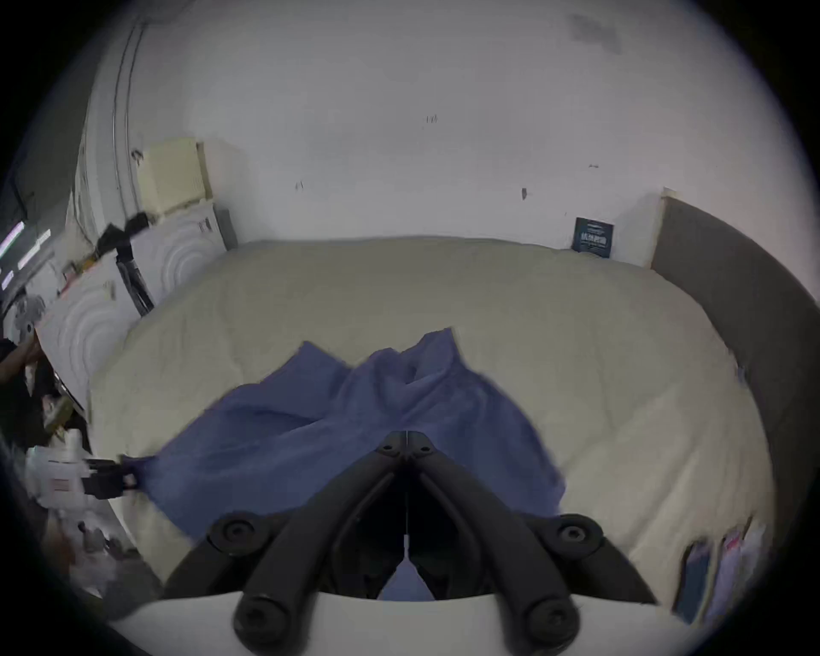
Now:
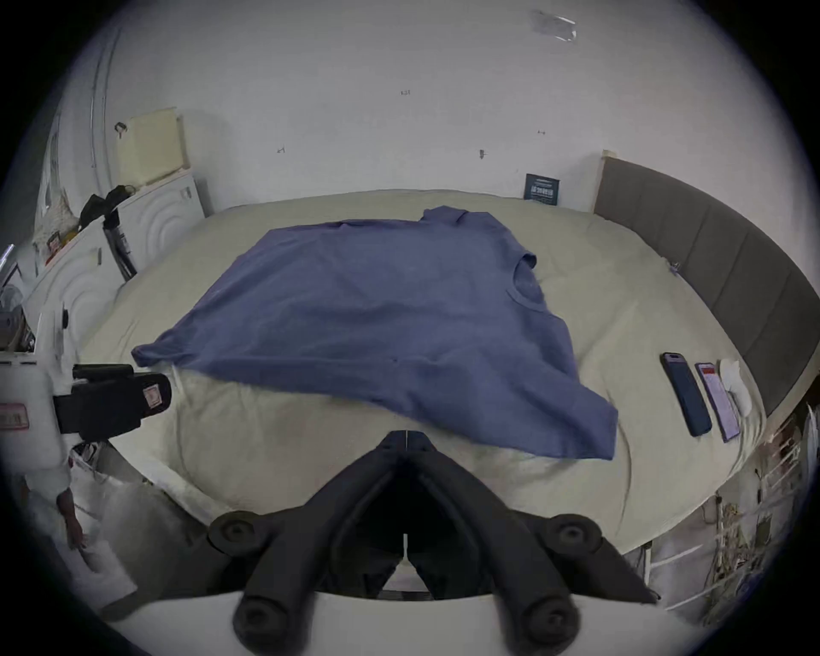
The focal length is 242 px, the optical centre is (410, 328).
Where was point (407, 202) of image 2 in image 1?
[429, 263]
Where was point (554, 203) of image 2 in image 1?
[606, 254]
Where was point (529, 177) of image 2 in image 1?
[580, 222]
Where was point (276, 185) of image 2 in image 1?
[296, 222]
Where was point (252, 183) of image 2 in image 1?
[272, 217]
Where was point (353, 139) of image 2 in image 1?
[374, 175]
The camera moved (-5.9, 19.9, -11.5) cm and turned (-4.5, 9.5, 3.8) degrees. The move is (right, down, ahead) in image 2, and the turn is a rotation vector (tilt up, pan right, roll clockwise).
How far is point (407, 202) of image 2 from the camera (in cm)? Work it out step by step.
In image 1: (429, 263)
Lens distortion: too large to triangulate
Estimated depth ~ 76.4 cm
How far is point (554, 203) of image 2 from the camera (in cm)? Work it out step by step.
In image 1: (606, 254)
Lens distortion: too large to triangulate
Estimated depth ~ 95.5 cm
